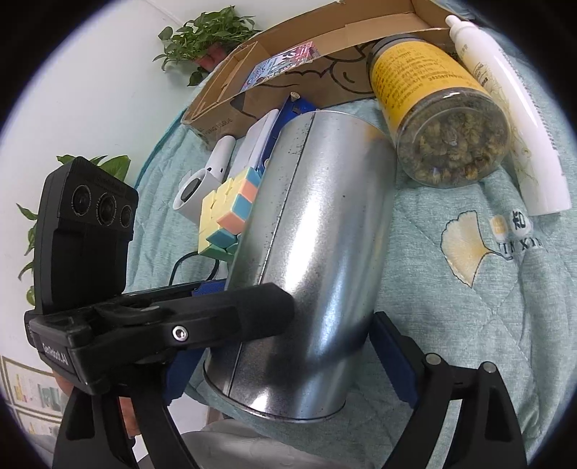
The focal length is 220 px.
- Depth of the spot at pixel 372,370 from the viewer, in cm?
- roughly 11.1 centimetres
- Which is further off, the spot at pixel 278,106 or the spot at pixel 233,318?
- the spot at pixel 278,106
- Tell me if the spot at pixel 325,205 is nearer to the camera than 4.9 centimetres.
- no
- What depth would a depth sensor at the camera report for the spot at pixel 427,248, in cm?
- roughly 11.7 centimetres
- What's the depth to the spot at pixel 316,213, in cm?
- roughly 10.3 centimetres
